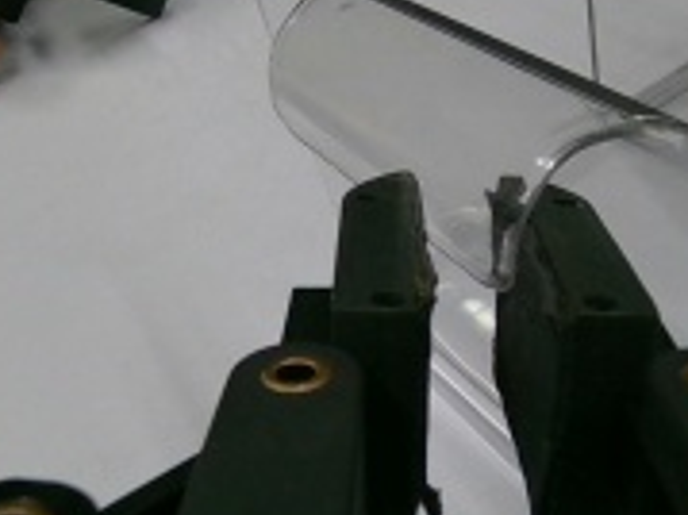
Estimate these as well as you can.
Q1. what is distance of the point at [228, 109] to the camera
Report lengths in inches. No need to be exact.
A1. 13in.

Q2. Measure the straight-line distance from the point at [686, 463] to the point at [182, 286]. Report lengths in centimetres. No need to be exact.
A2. 21cm.

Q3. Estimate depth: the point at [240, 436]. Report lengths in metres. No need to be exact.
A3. 0.07m.

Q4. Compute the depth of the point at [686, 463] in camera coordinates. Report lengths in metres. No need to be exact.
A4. 0.06m.

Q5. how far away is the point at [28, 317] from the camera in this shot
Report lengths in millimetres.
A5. 264mm.

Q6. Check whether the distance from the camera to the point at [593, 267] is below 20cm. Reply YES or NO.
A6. YES.

